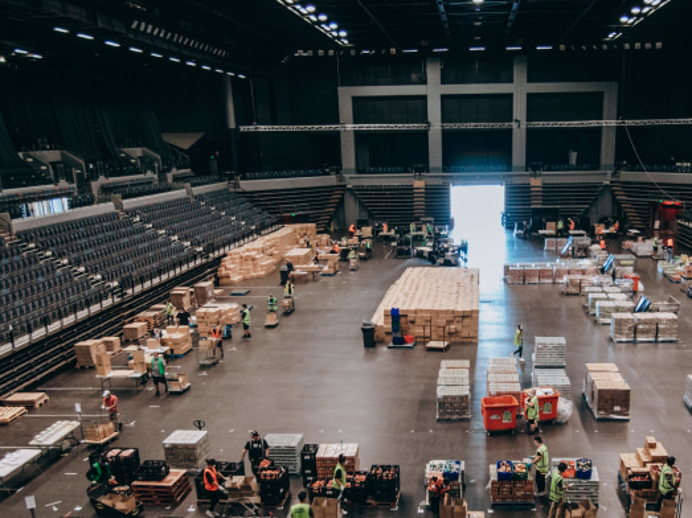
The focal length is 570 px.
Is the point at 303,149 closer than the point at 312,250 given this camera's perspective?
No

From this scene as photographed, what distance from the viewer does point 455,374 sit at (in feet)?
44.0

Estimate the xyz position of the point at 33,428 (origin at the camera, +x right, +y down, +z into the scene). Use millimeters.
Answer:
(-6937, 3939, 14620)

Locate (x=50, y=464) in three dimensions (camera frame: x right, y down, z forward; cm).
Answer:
(-585, 425, 1299)

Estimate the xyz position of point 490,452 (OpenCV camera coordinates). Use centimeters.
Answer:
(305, 398, 1130)

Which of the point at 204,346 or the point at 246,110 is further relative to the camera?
the point at 246,110

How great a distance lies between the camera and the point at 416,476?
10.8m

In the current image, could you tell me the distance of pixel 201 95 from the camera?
1621 inches

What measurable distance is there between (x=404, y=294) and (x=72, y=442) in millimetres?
10662

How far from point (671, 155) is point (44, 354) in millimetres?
39574

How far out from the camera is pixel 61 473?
12551mm

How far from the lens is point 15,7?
63.0 ft

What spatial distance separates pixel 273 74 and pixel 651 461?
3795 cm

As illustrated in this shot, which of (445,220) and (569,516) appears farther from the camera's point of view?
(445,220)

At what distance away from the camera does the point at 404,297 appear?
19.6 m

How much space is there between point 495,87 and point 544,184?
7.69 meters

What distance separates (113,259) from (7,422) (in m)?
11.1

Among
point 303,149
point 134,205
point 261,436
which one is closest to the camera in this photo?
point 261,436

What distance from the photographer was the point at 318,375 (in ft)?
52.7

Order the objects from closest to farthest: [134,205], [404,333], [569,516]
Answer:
[569,516]
[404,333]
[134,205]

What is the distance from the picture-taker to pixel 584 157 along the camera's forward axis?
40407 millimetres

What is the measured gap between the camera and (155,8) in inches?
1025

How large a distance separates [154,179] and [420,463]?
28826 mm
